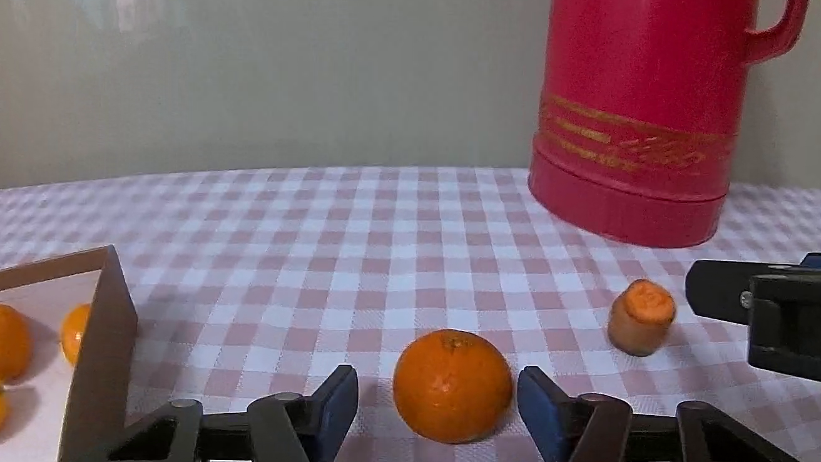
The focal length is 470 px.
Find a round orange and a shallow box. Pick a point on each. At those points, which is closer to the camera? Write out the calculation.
Round orange: pixel (453, 389), depth ≈ 14.7 cm
Shallow box: pixel (67, 409), depth ≈ 10.4 cm
Depths: 10.4 < 14.7
Closer to the camera: shallow box
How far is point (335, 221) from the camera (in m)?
0.29
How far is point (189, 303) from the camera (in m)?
0.22
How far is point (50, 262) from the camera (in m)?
0.17
